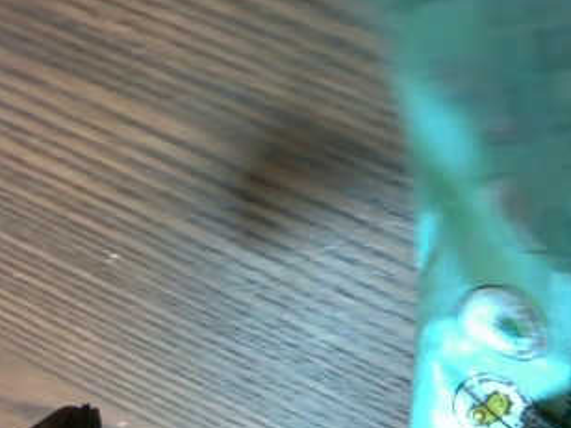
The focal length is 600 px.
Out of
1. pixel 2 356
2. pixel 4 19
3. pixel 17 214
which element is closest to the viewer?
pixel 4 19

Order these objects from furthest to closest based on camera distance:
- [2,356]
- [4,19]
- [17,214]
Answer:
[2,356] → [17,214] → [4,19]

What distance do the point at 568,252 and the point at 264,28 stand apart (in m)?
0.061

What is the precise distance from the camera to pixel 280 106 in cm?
10.3

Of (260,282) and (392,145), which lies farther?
(260,282)

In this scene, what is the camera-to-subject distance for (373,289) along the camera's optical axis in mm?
113

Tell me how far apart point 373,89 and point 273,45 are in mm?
18

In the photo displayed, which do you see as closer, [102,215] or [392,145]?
[392,145]

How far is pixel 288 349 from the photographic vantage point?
0.413 feet

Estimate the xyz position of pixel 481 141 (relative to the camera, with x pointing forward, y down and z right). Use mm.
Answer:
(94, -11, 31)

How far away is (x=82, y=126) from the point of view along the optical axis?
4.65 inches

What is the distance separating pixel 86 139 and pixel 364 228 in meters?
0.057

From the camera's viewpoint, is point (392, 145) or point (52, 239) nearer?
point (392, 145)

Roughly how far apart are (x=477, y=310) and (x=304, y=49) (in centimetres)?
5.4

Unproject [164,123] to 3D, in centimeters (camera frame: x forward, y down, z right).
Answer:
(11.2, -1.7, -2.2)

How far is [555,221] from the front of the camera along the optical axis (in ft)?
0.312

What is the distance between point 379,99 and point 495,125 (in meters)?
0.019

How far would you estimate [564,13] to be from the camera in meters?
0.082

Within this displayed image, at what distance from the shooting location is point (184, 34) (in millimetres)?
103

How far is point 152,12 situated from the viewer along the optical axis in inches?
4.05

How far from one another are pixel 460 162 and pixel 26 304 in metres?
0.108

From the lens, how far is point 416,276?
0.109 metres

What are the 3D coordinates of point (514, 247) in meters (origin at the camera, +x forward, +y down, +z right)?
(0.098, 0.006, 0.038)
